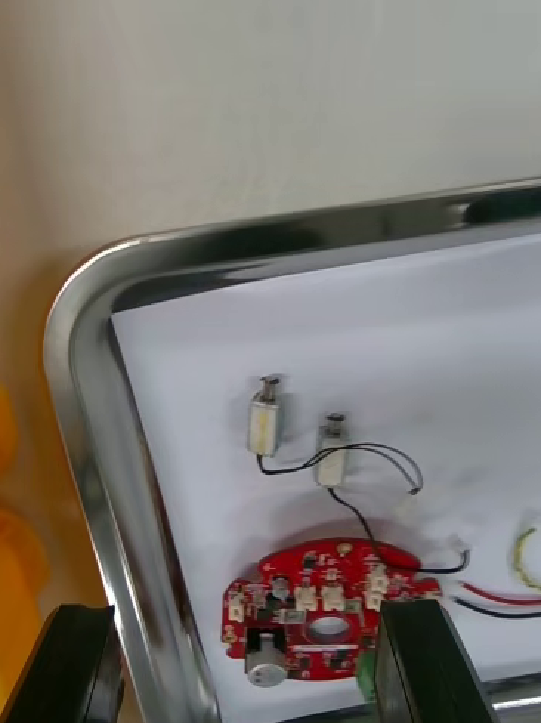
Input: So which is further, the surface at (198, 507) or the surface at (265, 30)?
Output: surface at (198, 507)
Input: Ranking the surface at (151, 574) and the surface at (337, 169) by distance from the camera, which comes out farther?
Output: surface at (151, 574)
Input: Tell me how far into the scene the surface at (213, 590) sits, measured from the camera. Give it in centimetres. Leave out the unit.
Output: 24.7
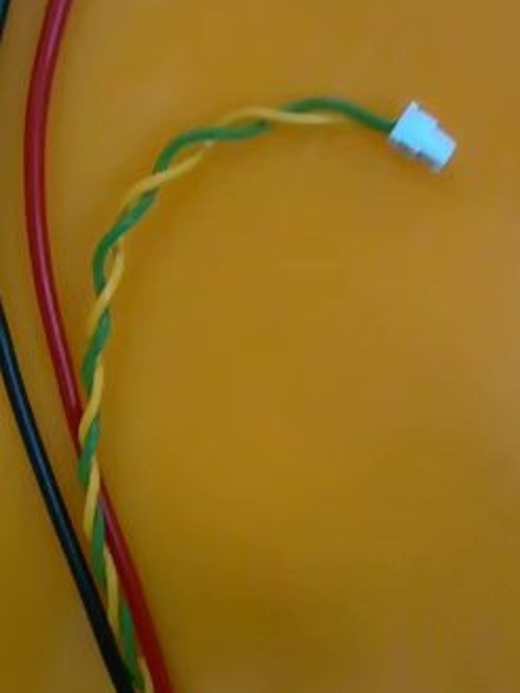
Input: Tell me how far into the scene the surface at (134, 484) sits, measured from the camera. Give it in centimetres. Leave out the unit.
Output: 8.8
